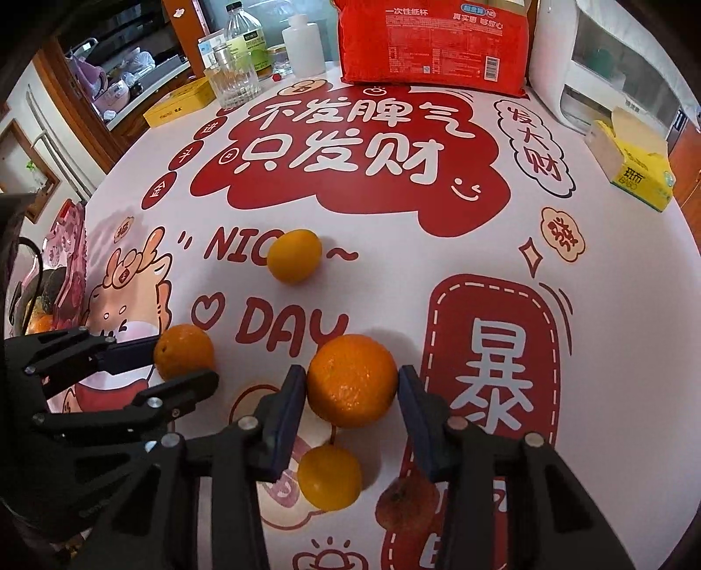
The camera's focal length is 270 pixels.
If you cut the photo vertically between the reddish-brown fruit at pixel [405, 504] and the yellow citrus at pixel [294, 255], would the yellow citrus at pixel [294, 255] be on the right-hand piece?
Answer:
No.
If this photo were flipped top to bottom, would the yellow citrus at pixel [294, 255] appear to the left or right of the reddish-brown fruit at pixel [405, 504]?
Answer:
Left.
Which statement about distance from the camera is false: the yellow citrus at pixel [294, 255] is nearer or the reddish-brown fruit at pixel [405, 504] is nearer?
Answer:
The yellow citrus is nearer.
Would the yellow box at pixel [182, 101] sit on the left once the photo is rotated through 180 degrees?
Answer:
No.
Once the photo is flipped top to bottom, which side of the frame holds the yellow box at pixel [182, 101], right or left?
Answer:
Left.
